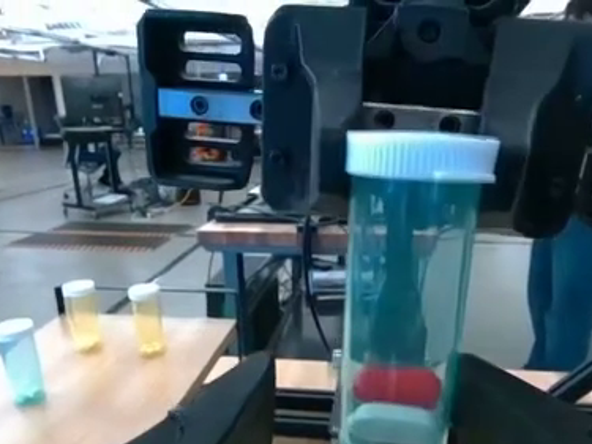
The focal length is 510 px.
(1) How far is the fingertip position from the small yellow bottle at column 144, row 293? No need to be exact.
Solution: 39 centimeters.
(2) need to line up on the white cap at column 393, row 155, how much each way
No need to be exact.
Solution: 0 centimeters right and 5 centimeters up.
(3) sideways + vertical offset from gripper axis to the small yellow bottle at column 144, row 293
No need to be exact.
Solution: 17 centimeters left and 10 centimeters down.
